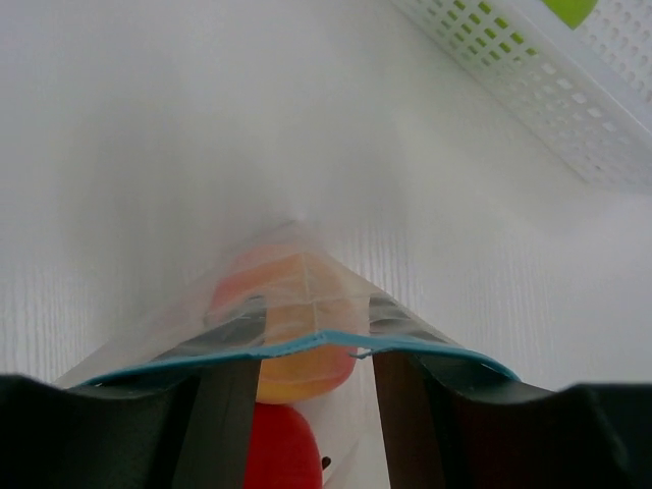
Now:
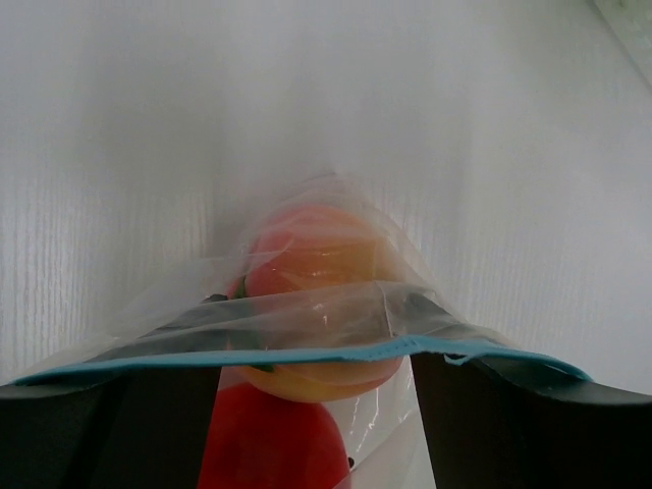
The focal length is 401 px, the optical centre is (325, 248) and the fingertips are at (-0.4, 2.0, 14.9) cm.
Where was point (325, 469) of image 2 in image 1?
[298, 464]
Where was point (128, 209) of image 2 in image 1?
[116, 271]
